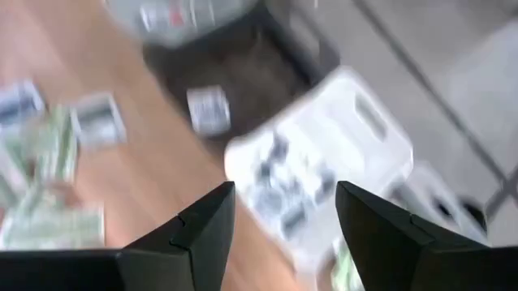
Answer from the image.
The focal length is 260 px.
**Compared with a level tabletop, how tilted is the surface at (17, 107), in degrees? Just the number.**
2

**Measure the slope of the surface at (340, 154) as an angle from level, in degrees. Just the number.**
2

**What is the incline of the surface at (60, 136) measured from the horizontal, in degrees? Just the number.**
3

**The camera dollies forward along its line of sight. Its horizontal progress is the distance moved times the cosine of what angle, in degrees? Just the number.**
70

